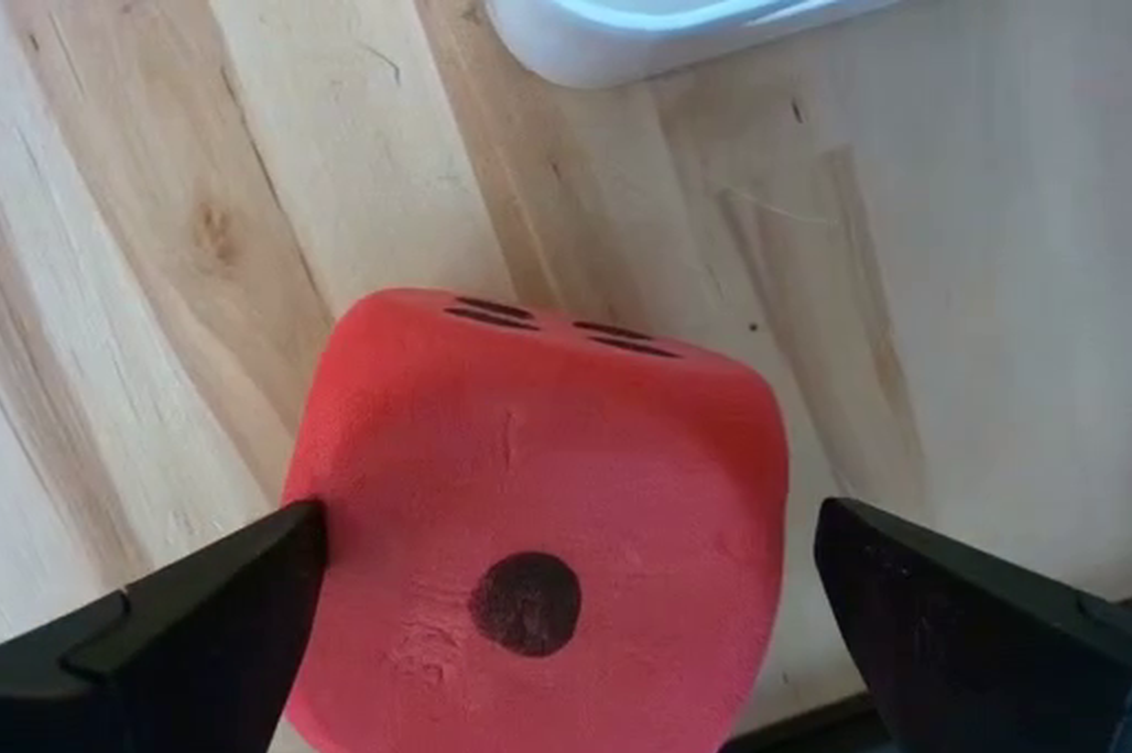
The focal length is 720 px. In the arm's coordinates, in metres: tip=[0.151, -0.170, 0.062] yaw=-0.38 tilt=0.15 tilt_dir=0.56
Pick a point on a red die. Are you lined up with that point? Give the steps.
Red die: at (538, 461)
Spot straight below the gripper: (578, 527)
Error right in the image ≈ -0.007 m
Error up in the image ≈ 0.011 m
Image right, in the arm's axes = (cos(yaw), sin(yaw)) = (cos(-0.38), sin(-0.38)) = (0.929, -0.371)
Image up, in the arm's axes = (-sin(yaw), cos(yaw)) = (0.371, 0.929)
Move = error right · image right + error up · image up = -0.007 · (0.929, -0.371) + 0.011 · (0.371, 0.929) = (-0.002, 0.013) m
New position = tip + move = (0.151, -0.170) + (-0.002, 0.013) = (0.149, -0.157) m
Length of the move = √((-0.002)² + 0.013²) = 0.013 m
Lined up (within 0.02 m)? 0.013 < 0.02, so yes
